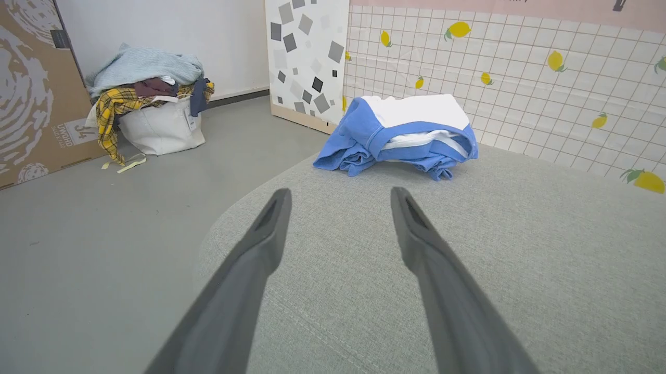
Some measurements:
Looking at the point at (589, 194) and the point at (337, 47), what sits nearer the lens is the point at (589, 194).
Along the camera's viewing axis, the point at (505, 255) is 264 millimetres out.
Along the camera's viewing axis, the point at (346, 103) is 1255 millimetres out.
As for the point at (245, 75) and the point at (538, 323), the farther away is the point at (245, 75).
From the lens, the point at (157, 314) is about 560 millimetres away.
